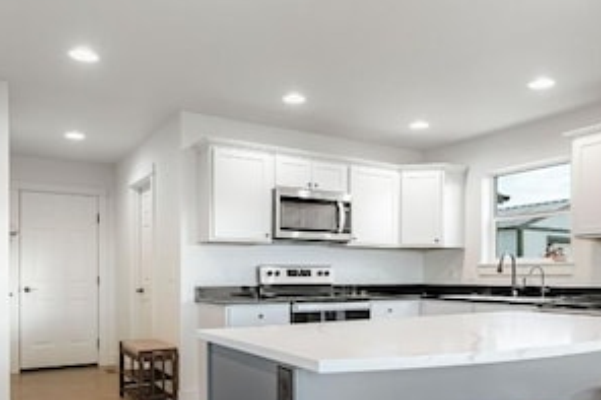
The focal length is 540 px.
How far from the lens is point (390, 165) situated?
564cm

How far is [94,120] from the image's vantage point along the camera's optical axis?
5154 mm

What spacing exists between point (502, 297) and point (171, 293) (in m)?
3.02

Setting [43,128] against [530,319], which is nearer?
[530,319]

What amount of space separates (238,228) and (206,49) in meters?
1.60

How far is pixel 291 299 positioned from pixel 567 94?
2742 mm

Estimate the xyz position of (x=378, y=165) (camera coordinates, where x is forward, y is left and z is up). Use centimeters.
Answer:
(557, -81, 31)

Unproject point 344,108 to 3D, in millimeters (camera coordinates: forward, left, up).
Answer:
(4787, -388, 748)

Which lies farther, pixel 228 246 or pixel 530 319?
pixel 228 246

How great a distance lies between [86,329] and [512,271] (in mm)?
5118

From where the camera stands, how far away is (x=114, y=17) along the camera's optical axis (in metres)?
3.14

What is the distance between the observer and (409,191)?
5663mm

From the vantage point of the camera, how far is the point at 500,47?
349cm

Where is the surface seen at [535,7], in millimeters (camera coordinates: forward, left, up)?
(2965, -1238, 986)

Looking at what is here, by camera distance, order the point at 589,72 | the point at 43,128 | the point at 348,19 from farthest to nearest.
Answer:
the point at 43,128 → the point at 589,72 → the point at 348,19

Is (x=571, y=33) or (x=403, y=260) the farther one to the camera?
(x=403, y=260)

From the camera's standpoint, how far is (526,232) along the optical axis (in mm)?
5195

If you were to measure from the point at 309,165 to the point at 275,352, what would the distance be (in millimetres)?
3737

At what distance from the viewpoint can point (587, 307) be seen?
145 inches

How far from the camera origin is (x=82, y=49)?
3568mm

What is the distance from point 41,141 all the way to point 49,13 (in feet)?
10.6

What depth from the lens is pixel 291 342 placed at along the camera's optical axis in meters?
1.60

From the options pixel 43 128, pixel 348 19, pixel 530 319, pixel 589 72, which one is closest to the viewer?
pixel 530 319
